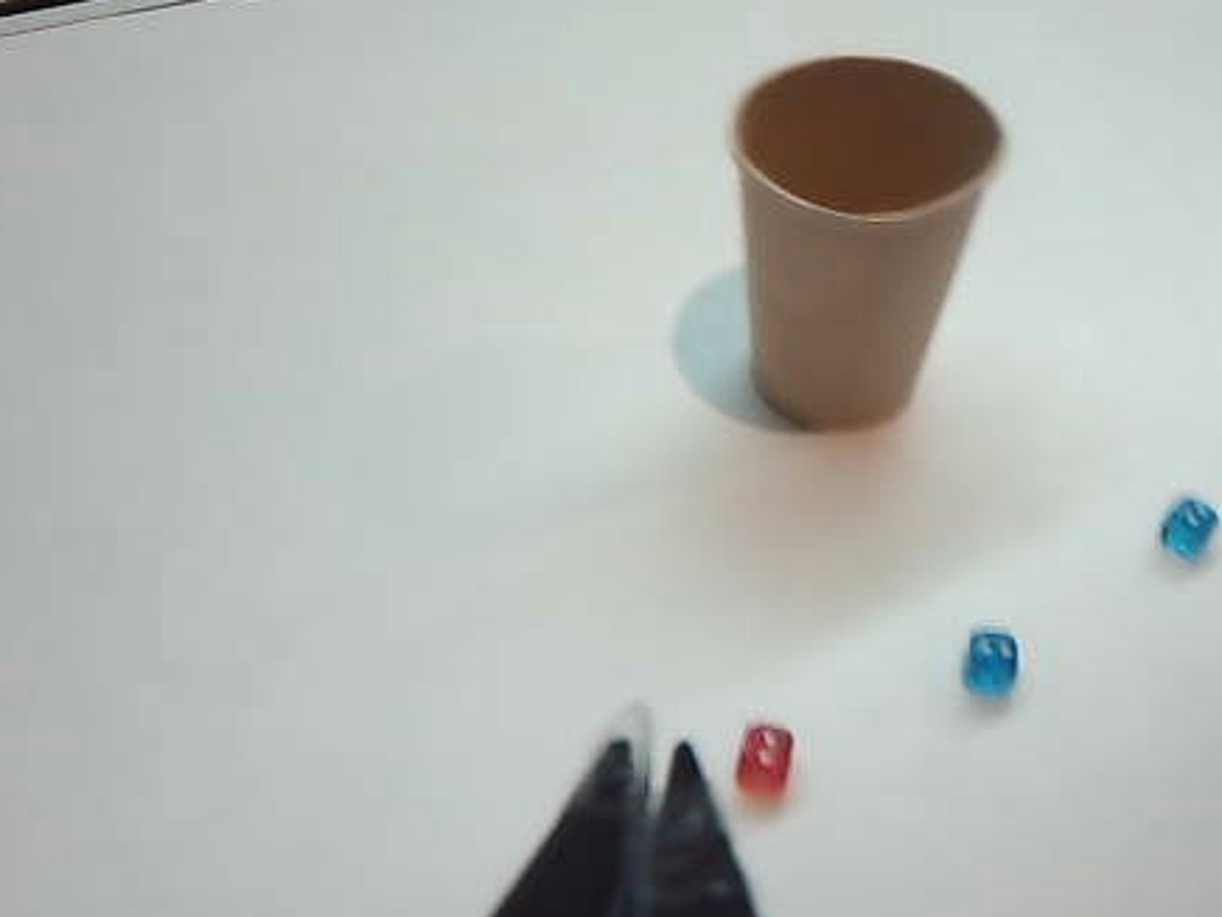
Lengthwise, the cup at x=864, y=236 comes in at around 4.3 in.
Edge to edge, the cup at x=864, y=236 spans 2.4 in.
The distance from the camera to the red die at x=769, y=758 is 11.3 in.
Relative to the camera, the cup at x=864, y=236 sits at a depth of 12.2 in.
The actual distance between the red die at x=769, y=758 and the cup at x=864, y=236 is close to 4.8 in.
